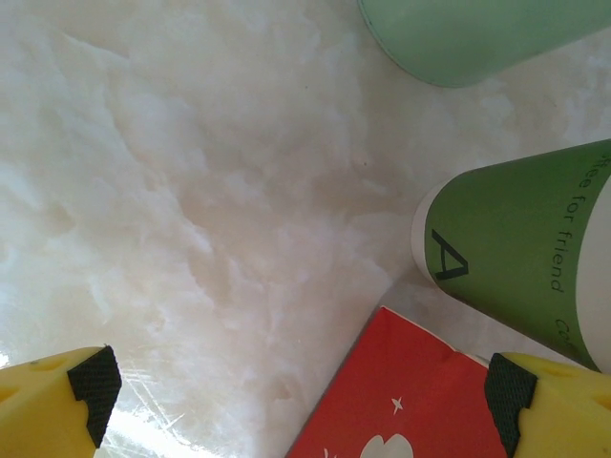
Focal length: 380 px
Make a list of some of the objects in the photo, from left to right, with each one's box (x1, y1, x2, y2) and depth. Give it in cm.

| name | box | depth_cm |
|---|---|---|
| light green cup | [359, 0, 611, 87] | 15.4 |
| light green cup | [411, 139, 611, 373] | 11.9 |

